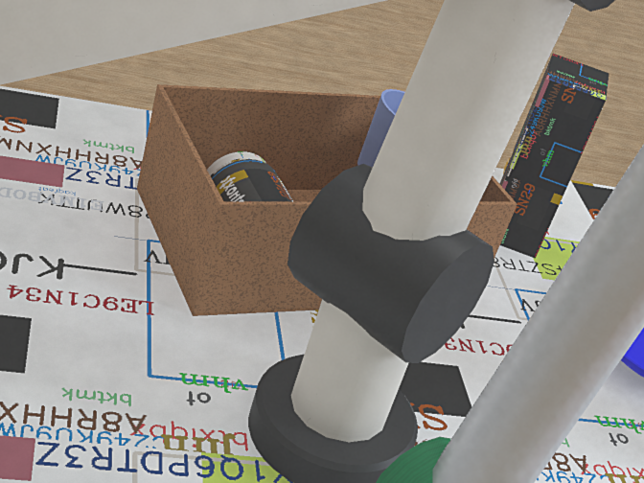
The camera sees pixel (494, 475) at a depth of 0.606 m.
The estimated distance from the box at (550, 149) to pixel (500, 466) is 0.608 m.
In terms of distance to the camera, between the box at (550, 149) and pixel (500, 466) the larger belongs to the box at (550, 149).
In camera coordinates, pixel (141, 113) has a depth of 1.259 m.
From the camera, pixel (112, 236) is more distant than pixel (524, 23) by 0.365 m.
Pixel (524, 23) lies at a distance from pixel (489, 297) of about 0.486 m.
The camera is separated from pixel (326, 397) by 0.838 m.
